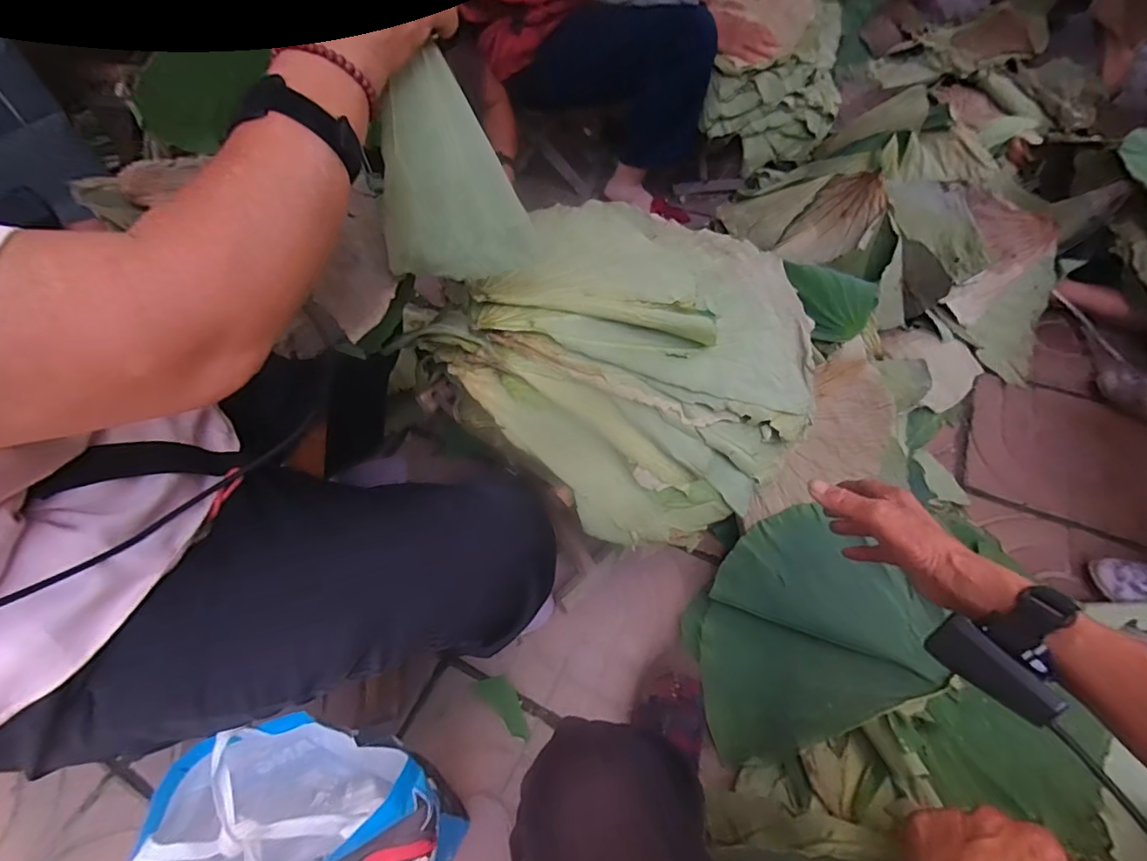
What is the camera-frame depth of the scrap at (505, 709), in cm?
74.0
